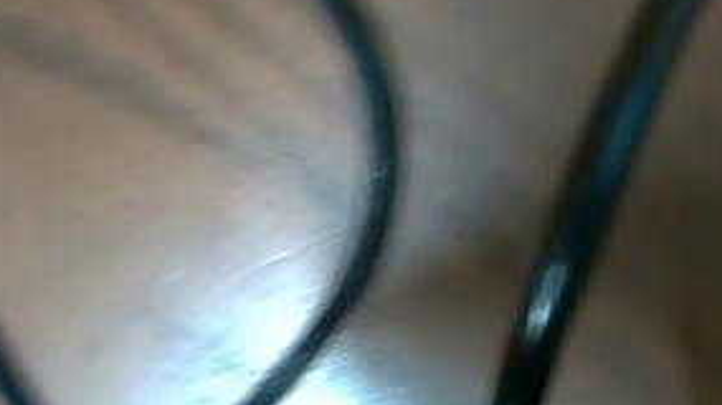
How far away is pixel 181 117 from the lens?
145mm

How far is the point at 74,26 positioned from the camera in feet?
0.49

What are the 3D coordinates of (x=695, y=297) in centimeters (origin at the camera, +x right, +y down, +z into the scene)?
(4.9, 1.4, 12.5)

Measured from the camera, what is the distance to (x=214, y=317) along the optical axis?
0.14 m

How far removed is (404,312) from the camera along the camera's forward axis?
13.6 centimetres

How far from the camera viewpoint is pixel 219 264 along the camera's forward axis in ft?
0.47

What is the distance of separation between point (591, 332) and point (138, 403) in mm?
82

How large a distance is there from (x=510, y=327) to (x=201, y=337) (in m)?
0.06

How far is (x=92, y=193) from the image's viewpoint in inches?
5.91

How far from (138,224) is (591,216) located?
78 mm

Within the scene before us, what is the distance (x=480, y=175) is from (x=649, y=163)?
25 mm

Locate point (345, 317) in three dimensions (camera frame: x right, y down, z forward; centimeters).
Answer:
(-0.3, 2.0, 13.9)

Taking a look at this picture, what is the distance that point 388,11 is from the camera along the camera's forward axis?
0.442ft

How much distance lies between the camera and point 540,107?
0.13m

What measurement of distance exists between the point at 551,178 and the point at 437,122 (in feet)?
0.07

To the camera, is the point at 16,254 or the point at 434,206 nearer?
the point at 434,206

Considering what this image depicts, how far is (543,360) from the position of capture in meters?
0.13

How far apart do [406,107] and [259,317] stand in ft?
0.14

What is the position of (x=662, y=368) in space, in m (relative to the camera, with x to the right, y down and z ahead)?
(0.046, 0.025, 0.127)

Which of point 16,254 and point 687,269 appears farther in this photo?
point 16,254
